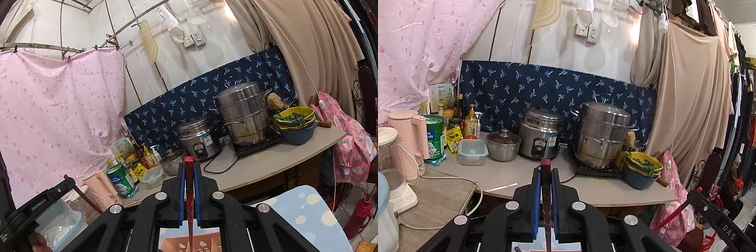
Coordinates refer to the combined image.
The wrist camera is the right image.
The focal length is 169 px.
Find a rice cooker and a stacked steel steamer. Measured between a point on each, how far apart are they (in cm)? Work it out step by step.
Rice cooker: at (541, 137), depth ≈ 87.5 cm
Stacked steel steamer: at (604, 134), depth ≈ 78.8 cm
Offset in the image plane ≈ 30.9 cm
Depth offset = 87.5 - 78.8 = 8.7 cm
Straight-line distance = sqrt(offset in the image plane^2 + depth offset^2) = sqrt(30.9^2 + 8.7^2) = 32.1 cm
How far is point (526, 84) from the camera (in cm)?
107.5
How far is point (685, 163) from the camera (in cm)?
104.1
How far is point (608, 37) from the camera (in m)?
1.108
